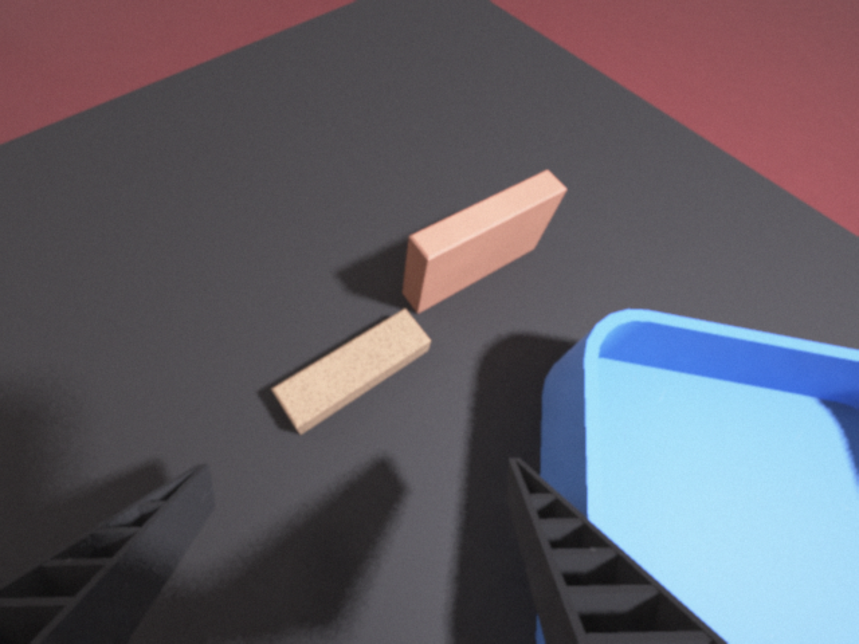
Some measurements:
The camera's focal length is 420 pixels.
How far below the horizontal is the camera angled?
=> 63°
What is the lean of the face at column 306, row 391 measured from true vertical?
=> 90°
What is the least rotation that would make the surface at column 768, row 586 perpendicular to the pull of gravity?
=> 0°
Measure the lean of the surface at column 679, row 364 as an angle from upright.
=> 0°
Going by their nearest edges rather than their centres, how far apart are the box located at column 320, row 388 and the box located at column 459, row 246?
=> 0.007 m
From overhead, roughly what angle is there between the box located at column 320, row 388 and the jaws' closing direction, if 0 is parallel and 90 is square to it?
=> 36°
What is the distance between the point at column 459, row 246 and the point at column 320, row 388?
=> 0.072 m
